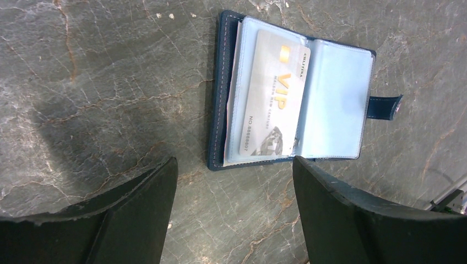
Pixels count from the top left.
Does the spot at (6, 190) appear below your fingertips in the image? yes
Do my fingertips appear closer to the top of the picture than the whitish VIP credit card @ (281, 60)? no
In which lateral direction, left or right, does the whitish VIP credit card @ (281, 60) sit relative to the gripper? right
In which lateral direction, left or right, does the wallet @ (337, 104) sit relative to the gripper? right
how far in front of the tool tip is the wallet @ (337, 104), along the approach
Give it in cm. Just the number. 7.0
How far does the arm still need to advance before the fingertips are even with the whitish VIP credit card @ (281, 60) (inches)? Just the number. 2.6
